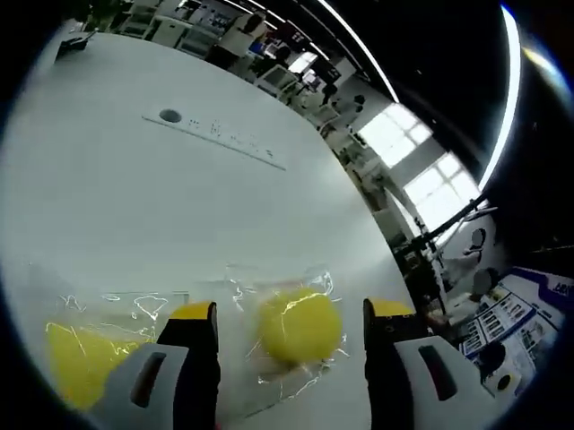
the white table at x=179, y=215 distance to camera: 0.168 metres.
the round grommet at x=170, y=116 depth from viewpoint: 0.233 metres.
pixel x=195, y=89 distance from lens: 0.341 metres.
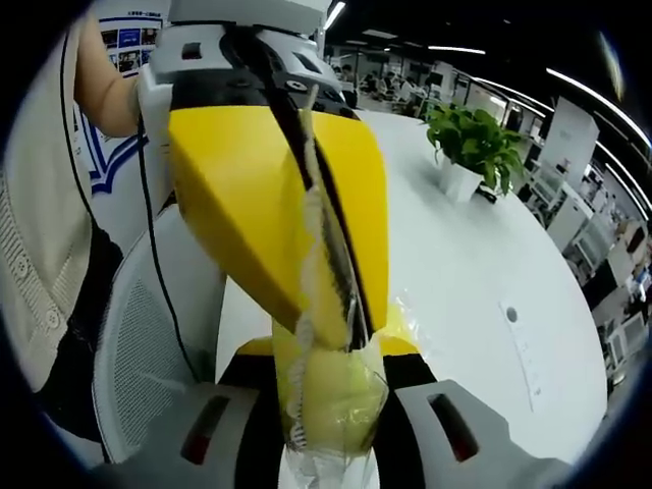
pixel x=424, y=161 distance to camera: 0.835 metres.
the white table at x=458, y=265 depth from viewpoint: 0.436 metres.
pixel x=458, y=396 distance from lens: 0.045 metres.
